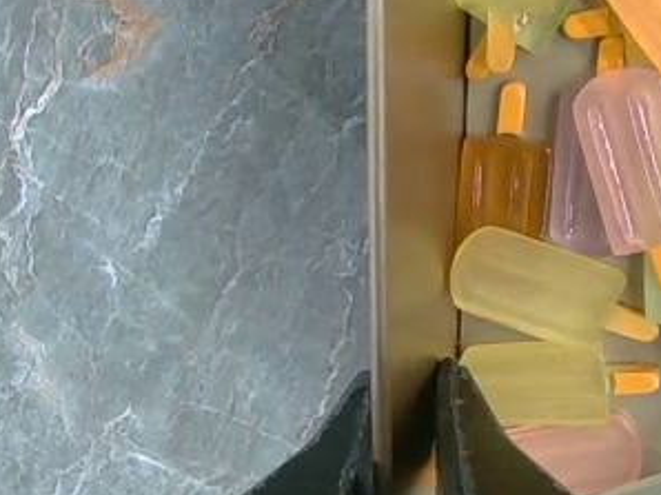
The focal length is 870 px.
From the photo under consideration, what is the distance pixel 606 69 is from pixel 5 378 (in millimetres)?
142

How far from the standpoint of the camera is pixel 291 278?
0.165 m

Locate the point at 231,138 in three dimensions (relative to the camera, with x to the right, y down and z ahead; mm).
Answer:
(-17, -19, 160)

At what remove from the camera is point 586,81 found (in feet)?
0.441

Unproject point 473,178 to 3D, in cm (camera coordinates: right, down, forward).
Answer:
(2.4, -1.1, 14.1)

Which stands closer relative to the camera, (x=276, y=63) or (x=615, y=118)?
(x=615, y=118)

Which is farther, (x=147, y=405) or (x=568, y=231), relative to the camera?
(x=147, y=405)

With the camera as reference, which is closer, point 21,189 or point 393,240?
point 393,240

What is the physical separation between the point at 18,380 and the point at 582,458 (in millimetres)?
121

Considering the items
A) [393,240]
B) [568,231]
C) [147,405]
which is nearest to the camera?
[393,240]

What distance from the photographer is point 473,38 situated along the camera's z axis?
0.139 m

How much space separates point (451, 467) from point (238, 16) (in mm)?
87

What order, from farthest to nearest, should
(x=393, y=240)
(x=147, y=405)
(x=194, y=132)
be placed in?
1. (x=147, y=405)
2. (x=194, y=132)
3. (x=393, y=240)

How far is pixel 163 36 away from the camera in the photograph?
15.8cm

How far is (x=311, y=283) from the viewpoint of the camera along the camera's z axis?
16.4 cm

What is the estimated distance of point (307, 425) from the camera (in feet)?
0.572

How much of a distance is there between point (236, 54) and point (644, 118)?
0.230 feet

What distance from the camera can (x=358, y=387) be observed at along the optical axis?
0.131 m

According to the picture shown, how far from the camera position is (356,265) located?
0.160 meters

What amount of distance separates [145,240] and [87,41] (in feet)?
0.125

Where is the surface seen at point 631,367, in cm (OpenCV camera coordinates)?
(5.1, 2.1, 14.4)

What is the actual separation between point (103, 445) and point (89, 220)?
0.168 ft

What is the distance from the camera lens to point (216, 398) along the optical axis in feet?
0.588
